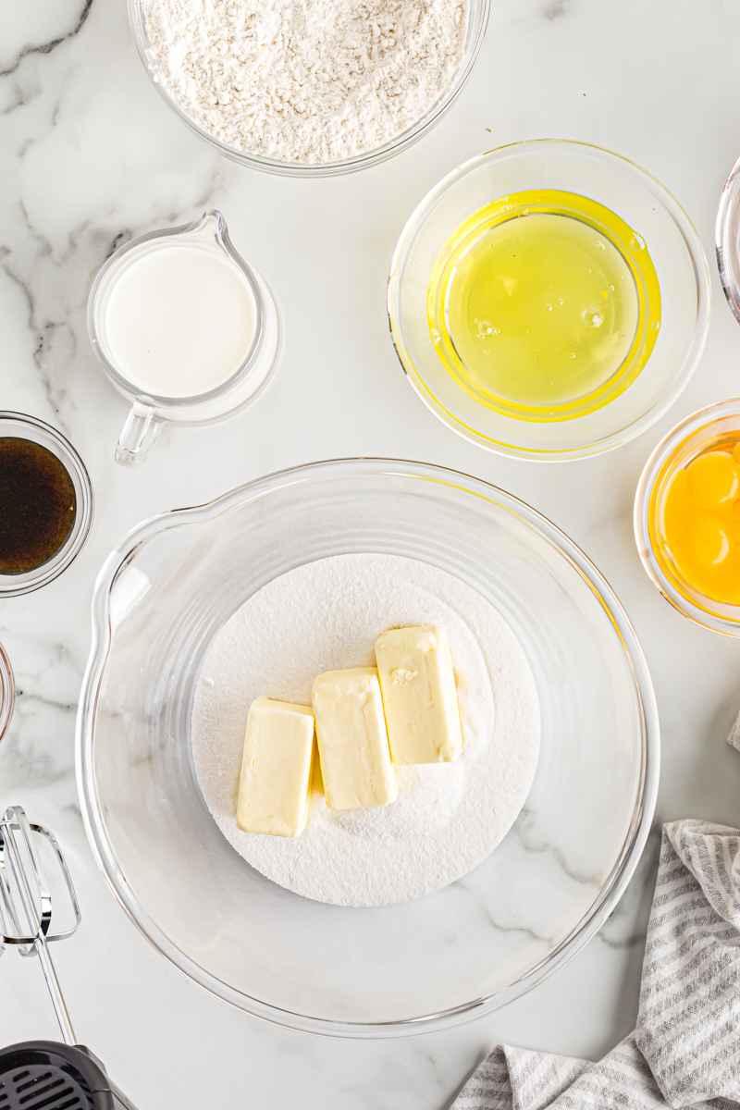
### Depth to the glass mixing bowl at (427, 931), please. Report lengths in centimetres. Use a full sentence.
Seen from the camera, the glass mixing bowl at (427, 931) lies at a depth of 49.8 centimetres.

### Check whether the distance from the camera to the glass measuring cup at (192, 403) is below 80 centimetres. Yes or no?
yes

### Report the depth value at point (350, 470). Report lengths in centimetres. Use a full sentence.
Seen from the camera, point (350, 470) lies at a depth of 49.0 centimetres.

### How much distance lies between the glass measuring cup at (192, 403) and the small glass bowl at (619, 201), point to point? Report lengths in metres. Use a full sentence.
A straight line from the glass measuring cup at (192, 403) to the small glass bowl at (619, 201) would be 0.256 metres long.

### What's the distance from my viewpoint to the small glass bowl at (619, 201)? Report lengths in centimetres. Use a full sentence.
The distance from the camera to the small glass bowl at (619, 201) is 48.5 centimetres.

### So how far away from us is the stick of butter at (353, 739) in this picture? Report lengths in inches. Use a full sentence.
From where the picture was taken, the stick of butter at (353, 739) is about 17.4 inches away.

